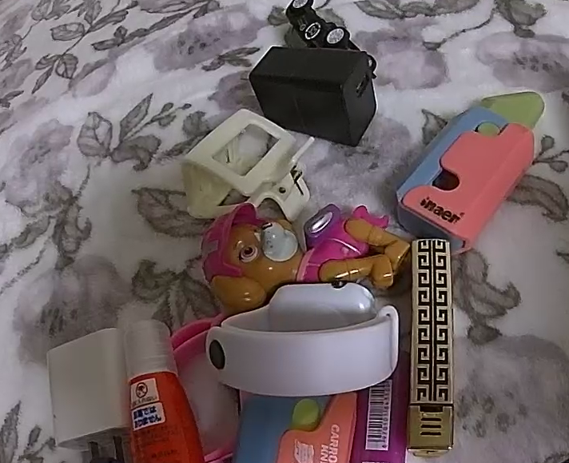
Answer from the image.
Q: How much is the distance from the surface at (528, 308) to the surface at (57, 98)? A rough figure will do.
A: About 12 in
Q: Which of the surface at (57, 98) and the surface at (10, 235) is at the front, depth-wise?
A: The surface at (10, 235)
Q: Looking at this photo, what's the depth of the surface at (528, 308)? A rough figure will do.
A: About 7 in
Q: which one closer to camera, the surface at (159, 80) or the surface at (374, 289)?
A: The surface at (374, 289)
